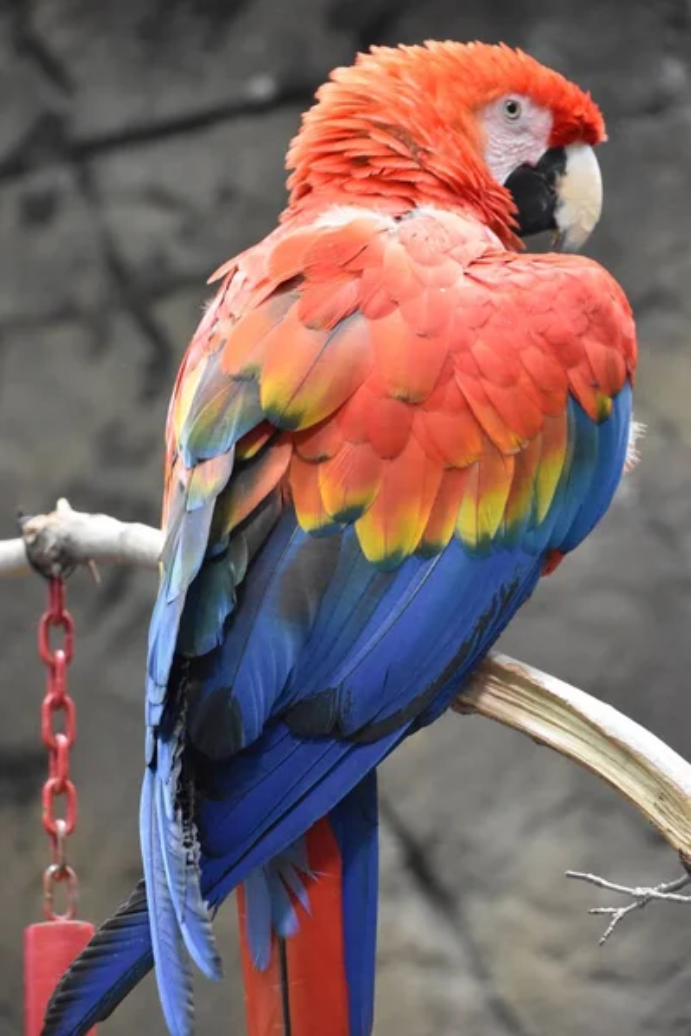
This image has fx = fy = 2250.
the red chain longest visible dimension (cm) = 16.5
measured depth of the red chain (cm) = 108.2
